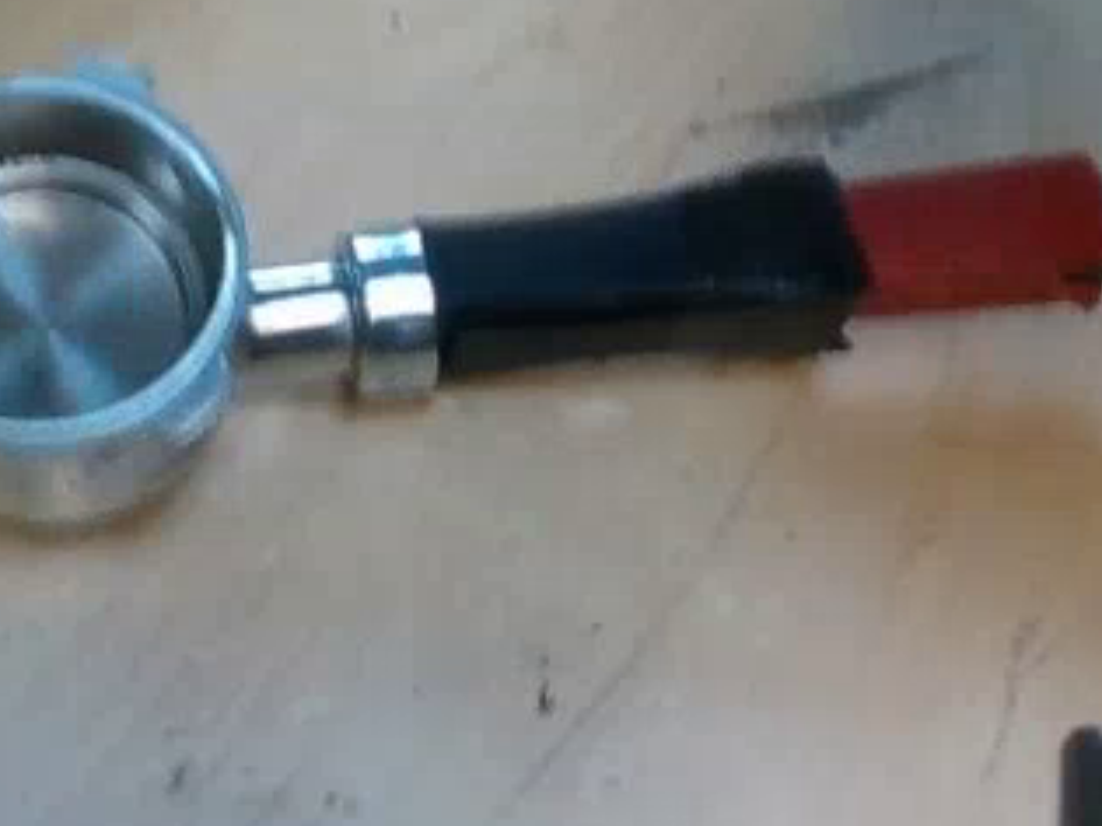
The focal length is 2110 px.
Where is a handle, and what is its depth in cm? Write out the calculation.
Pixel: (739, 264)
Edges: (435, 308), (857, 248)
Apparent size = sqrt((857 - 435)**2 + (308 - 248)**2) = 426 px
Real size ~ 7.0 cm
Distance = focal length * real size / apparent size = 2110 * 7.0 / 426 = 34.7 cm
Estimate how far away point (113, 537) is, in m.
0.326
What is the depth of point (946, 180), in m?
0.355
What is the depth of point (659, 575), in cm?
33.7
